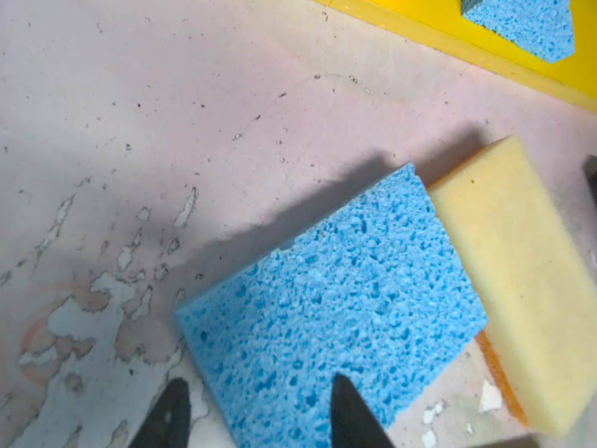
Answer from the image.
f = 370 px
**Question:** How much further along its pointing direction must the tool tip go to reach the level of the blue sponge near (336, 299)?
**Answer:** It's 4.4 centimeters.

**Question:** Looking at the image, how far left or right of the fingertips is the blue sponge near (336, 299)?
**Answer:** That's 3.2 centimeters right.

